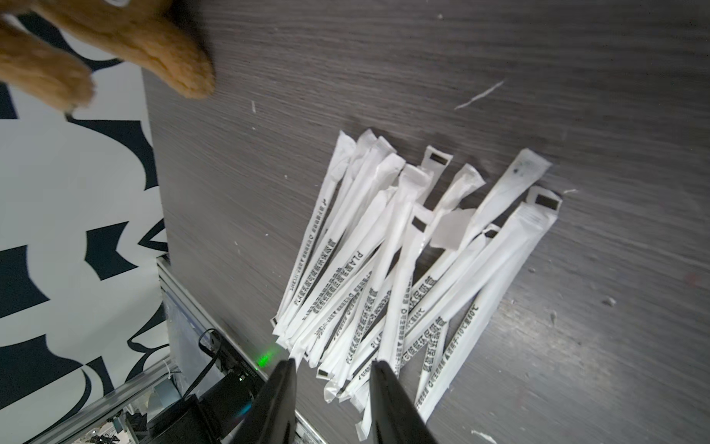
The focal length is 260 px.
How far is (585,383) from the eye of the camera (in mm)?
147

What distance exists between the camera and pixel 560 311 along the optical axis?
0.474 ft

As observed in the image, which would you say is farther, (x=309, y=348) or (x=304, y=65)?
(x=309, y=348)

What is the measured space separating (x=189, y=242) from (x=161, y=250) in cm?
18.7

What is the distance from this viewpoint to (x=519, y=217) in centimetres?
13.2

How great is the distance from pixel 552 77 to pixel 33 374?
76.3cm

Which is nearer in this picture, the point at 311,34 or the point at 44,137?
the point at 311,34

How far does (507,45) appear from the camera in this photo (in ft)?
0.418

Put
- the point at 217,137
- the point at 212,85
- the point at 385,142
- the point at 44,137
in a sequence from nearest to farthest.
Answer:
the point at 385,142, the point at 212,85, the point at 217,137, the point at 44,137

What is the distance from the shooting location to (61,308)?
1.326 ft

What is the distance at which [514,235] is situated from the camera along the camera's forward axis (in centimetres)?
13.6

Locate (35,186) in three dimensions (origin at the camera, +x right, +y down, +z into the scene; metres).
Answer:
(-0.448, -0.047, 0.330)

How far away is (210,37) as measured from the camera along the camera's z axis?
0.786ft

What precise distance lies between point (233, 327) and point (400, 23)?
40.9 centimetres

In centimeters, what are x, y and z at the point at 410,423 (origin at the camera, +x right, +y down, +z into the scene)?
(1.4, 4.7, 6.5)

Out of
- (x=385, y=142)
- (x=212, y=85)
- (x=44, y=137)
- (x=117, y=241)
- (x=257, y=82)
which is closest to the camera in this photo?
(x=385, y=142)

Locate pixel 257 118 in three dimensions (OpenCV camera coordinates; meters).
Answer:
(-0.090, -0.089, 0.232)

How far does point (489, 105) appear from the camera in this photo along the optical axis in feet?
0.450

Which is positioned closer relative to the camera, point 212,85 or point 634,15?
point 634,15

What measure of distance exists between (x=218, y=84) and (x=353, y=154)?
17.4 centimetres

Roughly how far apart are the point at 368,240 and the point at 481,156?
8.4 centimetres

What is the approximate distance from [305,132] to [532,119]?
0.484 feet

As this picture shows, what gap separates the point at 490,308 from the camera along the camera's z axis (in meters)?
0.158
